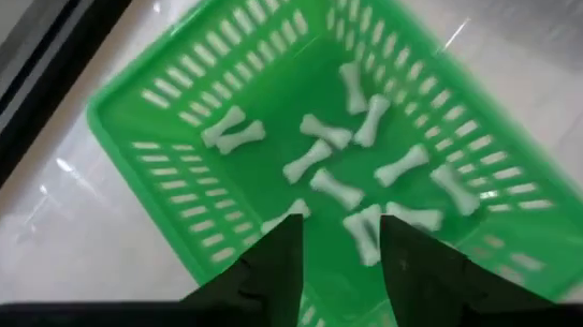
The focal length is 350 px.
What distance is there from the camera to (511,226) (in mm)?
130

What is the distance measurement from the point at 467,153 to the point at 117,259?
0.183 meters

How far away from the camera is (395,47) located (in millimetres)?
126

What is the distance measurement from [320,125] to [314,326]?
9.0 centimetres

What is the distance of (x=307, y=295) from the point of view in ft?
0.517

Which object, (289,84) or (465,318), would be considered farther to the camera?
(289,84)

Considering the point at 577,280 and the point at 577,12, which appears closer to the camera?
the point at 577,280

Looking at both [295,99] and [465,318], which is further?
[295,99]

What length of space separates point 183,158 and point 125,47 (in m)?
0.089

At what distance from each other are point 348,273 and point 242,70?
0.108 meters

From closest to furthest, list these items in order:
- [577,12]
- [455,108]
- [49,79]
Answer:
[455,108] < [577,12] < [49,79]

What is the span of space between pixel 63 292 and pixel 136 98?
0.430 ft

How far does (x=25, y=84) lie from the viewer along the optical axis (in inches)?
7.64

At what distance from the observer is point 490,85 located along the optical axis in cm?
15.8

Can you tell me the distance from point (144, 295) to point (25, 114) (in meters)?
0.120

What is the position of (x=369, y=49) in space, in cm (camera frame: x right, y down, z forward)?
(3.3, -4.8, 14.6)

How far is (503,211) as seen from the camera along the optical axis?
5.40 inches

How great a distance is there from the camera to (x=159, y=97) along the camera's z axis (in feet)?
0.480

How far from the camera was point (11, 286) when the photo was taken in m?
0.204

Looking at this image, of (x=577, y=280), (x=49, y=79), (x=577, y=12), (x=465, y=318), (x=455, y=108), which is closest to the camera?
(x=465, y=318)

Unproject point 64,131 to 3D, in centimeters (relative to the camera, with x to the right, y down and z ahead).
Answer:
(-13.1, -1.9, 20.8)

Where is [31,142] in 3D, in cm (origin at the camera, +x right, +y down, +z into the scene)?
(-15.1, -1.2, 21.0)

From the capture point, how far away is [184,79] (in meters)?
0.148
